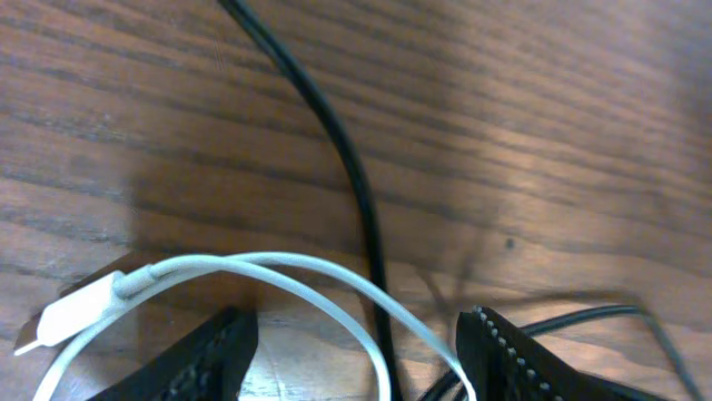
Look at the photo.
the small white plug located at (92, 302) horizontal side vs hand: left
